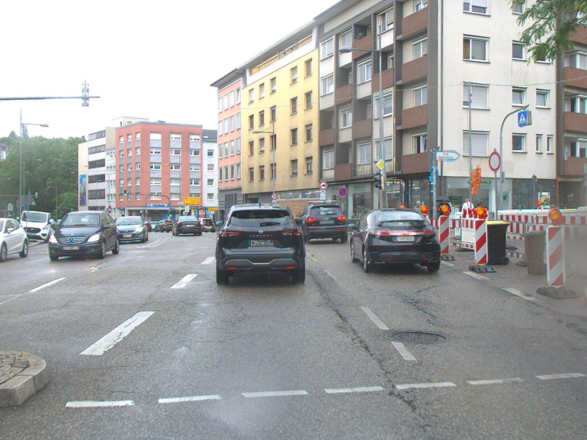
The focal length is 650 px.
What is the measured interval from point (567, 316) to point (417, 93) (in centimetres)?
3518

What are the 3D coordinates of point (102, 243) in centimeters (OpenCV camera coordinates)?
(-645, 75, 2171)

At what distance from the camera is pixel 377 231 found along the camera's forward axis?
1477 centimetres

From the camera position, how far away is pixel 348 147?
5265cm

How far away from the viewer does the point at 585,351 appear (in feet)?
23.5

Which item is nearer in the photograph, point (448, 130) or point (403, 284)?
point (403, 284)

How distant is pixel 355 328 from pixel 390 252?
6184 millimetres

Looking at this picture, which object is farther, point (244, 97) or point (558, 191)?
point (244, 97)

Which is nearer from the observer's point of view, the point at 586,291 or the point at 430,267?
the point at 586,291

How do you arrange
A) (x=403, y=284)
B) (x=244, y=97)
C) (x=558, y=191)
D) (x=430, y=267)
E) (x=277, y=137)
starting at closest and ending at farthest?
(x=403, y=284)
(x=430, y=267)
(x=558, y=191)
(x=277, y=137)
(x=244, y=97)

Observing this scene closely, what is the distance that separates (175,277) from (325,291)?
421 centimetres

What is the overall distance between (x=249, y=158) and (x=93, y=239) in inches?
1989

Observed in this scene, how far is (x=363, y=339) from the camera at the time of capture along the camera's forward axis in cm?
782

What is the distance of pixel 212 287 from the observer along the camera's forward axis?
41.2 ft

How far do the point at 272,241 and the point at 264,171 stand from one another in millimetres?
55807

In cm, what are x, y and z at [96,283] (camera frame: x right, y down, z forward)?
(-424, 131, 1388)

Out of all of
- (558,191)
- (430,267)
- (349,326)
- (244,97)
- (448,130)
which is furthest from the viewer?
(244,97)

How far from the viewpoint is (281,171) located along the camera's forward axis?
63.4m

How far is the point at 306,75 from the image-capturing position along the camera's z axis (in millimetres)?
58211

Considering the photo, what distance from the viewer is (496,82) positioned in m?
42.5

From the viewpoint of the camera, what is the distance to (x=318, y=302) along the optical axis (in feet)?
35.0

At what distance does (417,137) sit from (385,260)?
3114cm

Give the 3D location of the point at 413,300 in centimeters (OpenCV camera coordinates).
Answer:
(204, 130, 1102)
